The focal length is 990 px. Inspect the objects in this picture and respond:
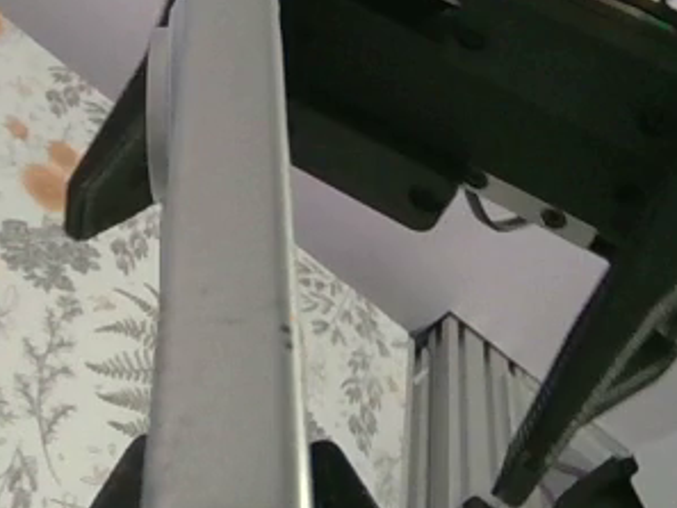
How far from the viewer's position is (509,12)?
19.7 centimetres

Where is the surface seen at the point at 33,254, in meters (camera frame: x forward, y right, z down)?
(0.585, -0.185, 0.000)

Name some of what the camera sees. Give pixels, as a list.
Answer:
- phone (229, 276)

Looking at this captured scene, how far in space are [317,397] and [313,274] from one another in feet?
0.437

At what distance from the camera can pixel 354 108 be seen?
234mm

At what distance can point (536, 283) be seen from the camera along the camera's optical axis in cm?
89.2

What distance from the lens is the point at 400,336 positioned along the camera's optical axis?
2.721 ft

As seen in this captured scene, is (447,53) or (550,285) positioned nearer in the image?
(447,53)

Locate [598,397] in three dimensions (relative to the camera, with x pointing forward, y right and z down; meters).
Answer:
(0.172, 0.042, 0.023)

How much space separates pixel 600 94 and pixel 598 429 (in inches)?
31.24

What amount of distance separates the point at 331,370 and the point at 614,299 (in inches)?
22.24

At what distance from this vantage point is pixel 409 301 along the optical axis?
2.985 ft

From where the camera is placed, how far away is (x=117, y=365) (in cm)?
57.6

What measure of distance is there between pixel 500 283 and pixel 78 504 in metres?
0.493

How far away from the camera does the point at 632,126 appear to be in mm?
200

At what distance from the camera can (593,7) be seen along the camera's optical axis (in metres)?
0.200

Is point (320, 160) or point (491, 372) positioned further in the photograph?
point (491, 372)

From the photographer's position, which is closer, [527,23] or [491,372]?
[527,23]
